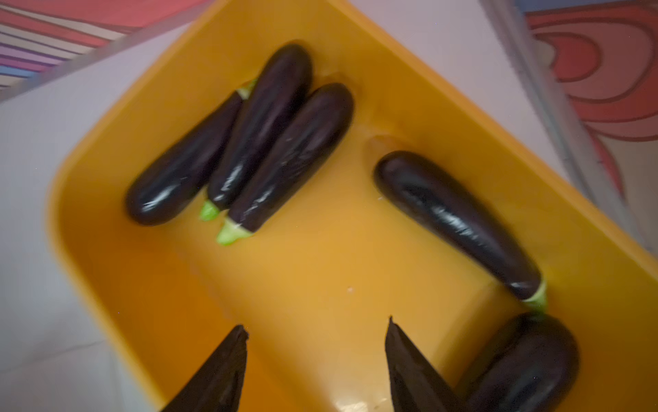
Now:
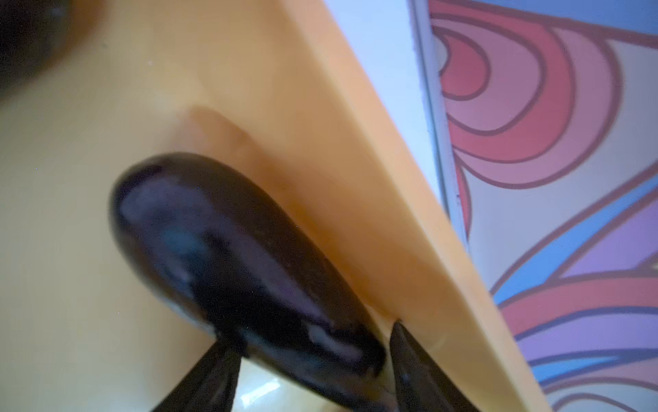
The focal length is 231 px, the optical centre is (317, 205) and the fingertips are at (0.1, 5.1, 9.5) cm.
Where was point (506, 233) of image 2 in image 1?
out of view
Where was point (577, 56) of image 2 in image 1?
out of view
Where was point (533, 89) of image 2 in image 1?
[649, 54]
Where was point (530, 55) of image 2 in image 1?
[639, 31]
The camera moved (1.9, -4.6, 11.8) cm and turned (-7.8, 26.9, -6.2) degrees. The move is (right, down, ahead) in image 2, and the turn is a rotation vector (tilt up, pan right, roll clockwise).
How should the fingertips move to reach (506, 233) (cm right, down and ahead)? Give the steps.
Same point in image 1: out of view, so can't triangulate
Depth ≈ 20.1 cm
Right of the camera = (x − centre x) × depth ÷ focal length = (506 − 317) × 20.1 ÷ 231 = 16.4 cm
Down from the camera = (y − centre y) × depth ÷ focal length = (233 − 205) × 20.1 ÷ 231 = 2.4 cm
Offset = (right, down, depth) − fingertips = (16.4, 2.4, 20.1) − (0.1, 5.1, 9.5) = (16.3, -2.7, 10.6) cm
Is that point where the fingertips would close? no
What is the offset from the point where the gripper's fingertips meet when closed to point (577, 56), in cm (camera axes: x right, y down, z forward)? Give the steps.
Same point in image 1: out of view, so can't triangulate
Depth ≈ 13.7 cm
Right of the camera ≈ 15.5 cm
Down from the camera ≈ -8.2 cm
Offset = (right, down, depth) − fingertips = (15.5, -8.2, 13.7) − (0.1, 5.1, 9.5) = (15.4, -13.3, 4.2) cm
Is that point where the fingertips would close? no
